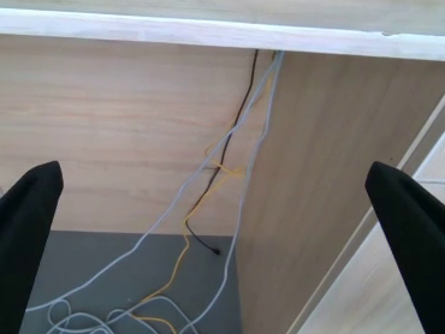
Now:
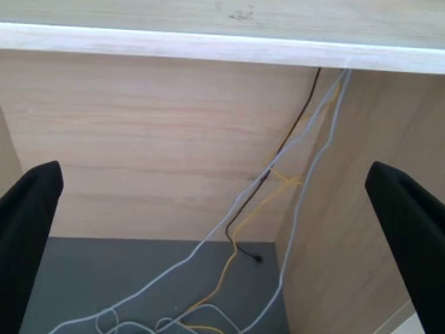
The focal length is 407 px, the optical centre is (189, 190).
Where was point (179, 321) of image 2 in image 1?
[131, 313]
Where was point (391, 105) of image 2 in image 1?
[311, 92]
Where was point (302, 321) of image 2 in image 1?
[250, 313]
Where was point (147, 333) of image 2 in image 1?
[97, 324]
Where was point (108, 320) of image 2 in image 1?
[60, 310]
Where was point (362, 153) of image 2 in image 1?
[291, 142]
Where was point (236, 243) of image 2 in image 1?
[195, 236]
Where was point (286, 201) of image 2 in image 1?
[240, 193]
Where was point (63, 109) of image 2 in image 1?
[5, 100]
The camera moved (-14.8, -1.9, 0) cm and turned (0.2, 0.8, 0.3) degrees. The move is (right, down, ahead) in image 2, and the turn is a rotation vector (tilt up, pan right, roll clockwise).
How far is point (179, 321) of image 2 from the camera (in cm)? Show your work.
In image 1: (131, 313)
Lens distortion: small
Without the rotation = (131, 313) rotated by (-0.2, -0.8, -0.3) degrees = (126, 315)
Disparity in x = 126 - 179 = -53 px
Pixels from centre = 126 - 189 = -63 px
Depth = (focal length * move right - pixels from centre * move ahead) / disparity = (407 * (-14.8) - (-63) * 0) / (-53) = (-6023.6 - 0) / (-53) = -6023.6 / (-53) = 113.7 cm
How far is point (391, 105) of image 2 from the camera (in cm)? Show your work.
In image 1: (311, 92)
Lens distortion: small
Without the rotation = (311, 92) rotated by (-0.2, -0.8, -0.3) degrees = (304, 93)
Disparity in x = 304 - 391 = -87 px
Pixels from centre = 304 - 189 = 115 px
Depth = (focal length * move right - pixels from centre * move ahead) / disparity = (407 * (-14.8) - 115 * 0) / (-87) = (-6023.6 - 0) / (-87) = -6023.6 / (-87) = 69.2 cm
